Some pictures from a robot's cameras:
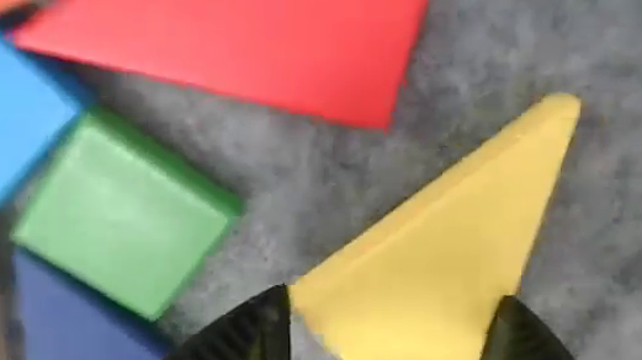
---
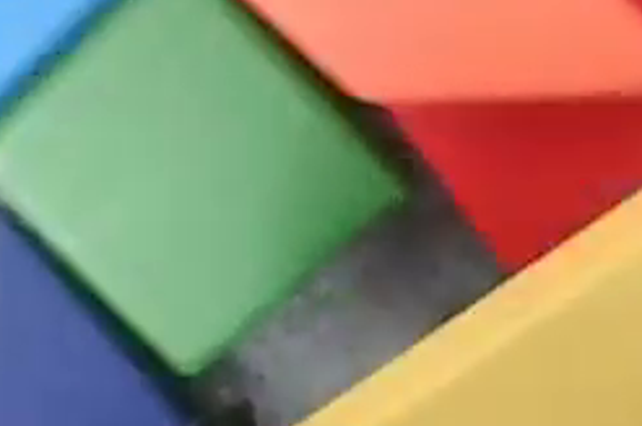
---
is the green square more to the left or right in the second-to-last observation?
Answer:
left
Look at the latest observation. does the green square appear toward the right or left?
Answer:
left
